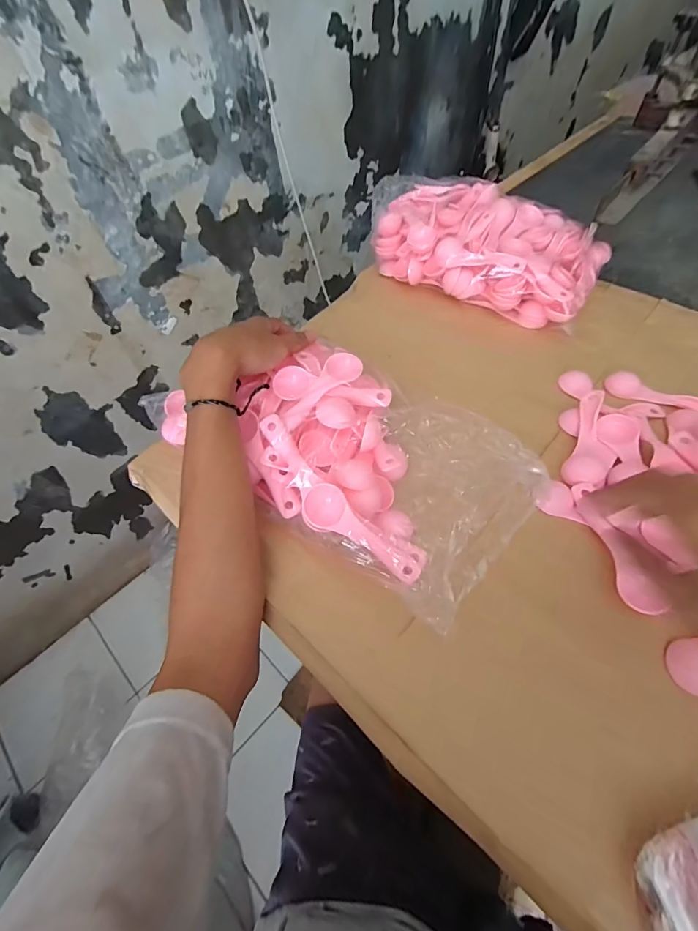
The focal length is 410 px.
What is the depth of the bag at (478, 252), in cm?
55.9
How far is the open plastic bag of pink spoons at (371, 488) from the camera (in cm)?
37.0
